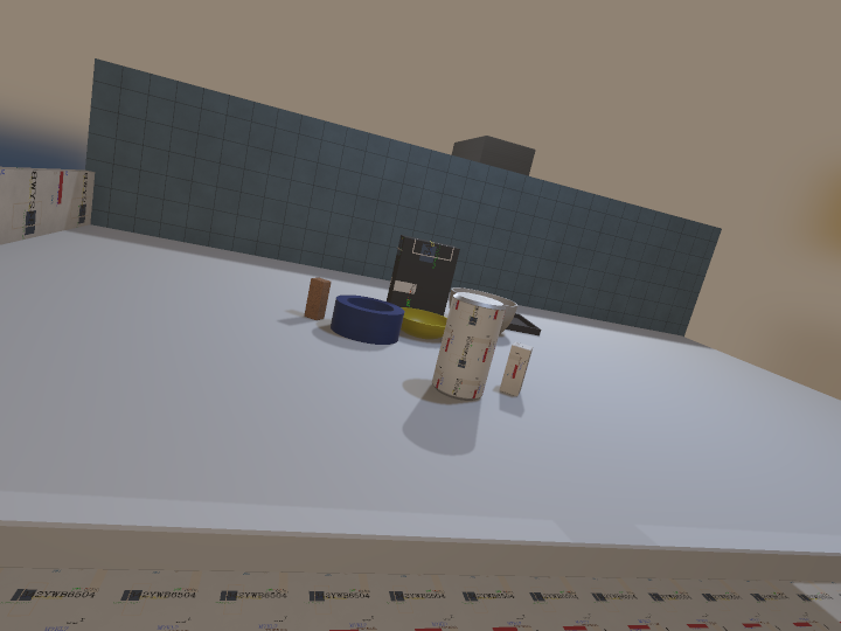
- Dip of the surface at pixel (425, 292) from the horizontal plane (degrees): 90°
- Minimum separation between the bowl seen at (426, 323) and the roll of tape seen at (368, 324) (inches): 0.3 in
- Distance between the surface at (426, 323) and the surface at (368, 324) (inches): 7.8 in
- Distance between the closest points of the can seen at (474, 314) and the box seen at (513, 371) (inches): 1.6 in
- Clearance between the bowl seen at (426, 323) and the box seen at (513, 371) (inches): 6.7 in
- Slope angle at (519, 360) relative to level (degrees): 90°
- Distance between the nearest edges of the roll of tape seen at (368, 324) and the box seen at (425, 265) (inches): 2.8 in
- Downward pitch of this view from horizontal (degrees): 12°
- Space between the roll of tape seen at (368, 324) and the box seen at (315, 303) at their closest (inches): 0.9 in
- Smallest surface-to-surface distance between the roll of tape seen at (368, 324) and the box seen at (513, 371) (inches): 7.3 in
